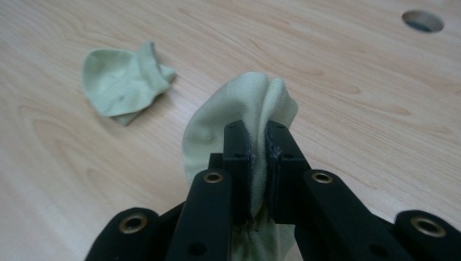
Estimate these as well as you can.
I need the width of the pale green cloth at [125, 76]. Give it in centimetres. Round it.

8 centimetres

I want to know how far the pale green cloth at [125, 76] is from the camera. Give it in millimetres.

247 millimetres

